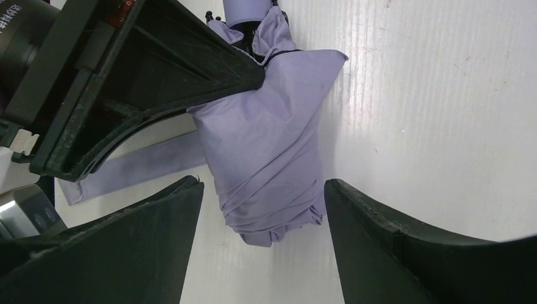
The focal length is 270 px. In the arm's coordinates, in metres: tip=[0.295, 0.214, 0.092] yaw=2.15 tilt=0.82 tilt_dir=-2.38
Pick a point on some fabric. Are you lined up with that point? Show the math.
Fabric: pixel (256, 125)
Where the gripper would land if lowered vertically: (266, 179)
Gap right in the image ≈ -0.006 m
Gap up in the image ≈ 0.033 m
Image right, in the arm's axes = (cos(yaw), sin(yaw)) = (cos(2.15), sin(2.15)) = (-0.547, 0.837)
Image up, in the arm's axes = (-sin(yaw), cos(yaw)) = (-0.837, -0.547)
Move = gap right · image right + gap up · image up = -0.006 · (-0.547, 0.837) + 0.033 · (-0.837, -0.547) = (-0.024, -0.023) m
Goal = tip + move = (0.295, 0.214) + (-0.024, -0.023) = (0.271, 0.191) m
Distance to move = √((-0.024)² + (-0.023)²) = 0.033 m
Lined up (within 0.02 m)? 0.033 ≥ 0.02, so no
